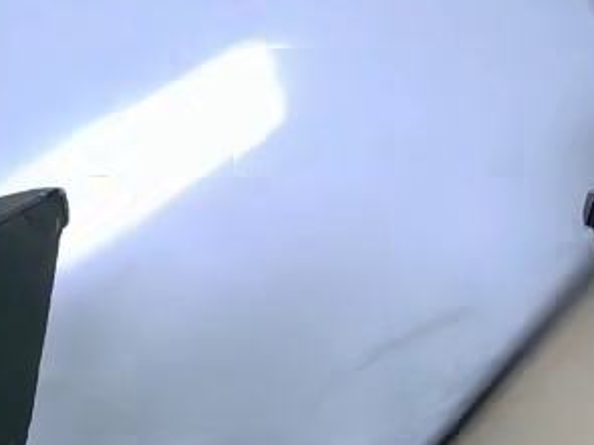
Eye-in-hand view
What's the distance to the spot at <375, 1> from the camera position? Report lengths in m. Around 0.24 metres.
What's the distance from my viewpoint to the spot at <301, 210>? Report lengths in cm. Looks like 20 centimetres.
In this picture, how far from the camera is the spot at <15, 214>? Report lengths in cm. Roughly 9 centimetres from the viewpoint.
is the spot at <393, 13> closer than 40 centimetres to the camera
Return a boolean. True
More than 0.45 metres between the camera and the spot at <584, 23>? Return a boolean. False
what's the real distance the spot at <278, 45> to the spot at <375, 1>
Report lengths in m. ~0.04 metres
